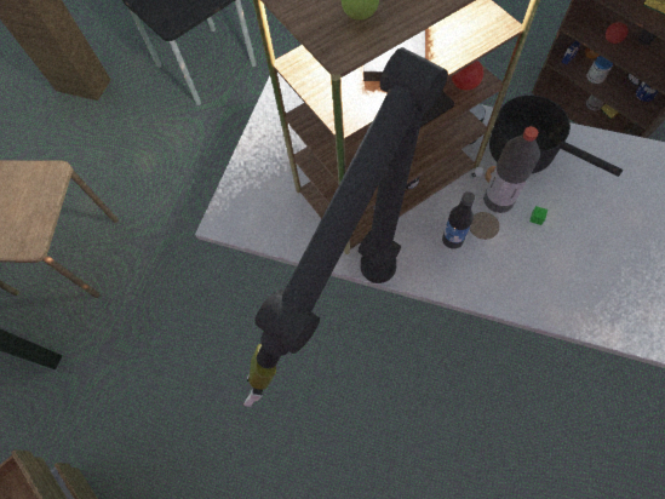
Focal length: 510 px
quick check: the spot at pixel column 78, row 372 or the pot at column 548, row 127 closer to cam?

the pot at column 548, row 127

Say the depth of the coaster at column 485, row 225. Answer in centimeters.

around 144 centimeters

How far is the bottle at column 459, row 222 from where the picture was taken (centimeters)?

around 128 centimeters

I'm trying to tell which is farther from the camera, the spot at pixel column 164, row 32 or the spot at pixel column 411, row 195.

the spot at pixel column 164, row 32

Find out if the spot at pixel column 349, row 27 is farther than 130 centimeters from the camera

no

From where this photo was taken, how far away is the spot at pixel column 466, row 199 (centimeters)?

around 122 centimeters

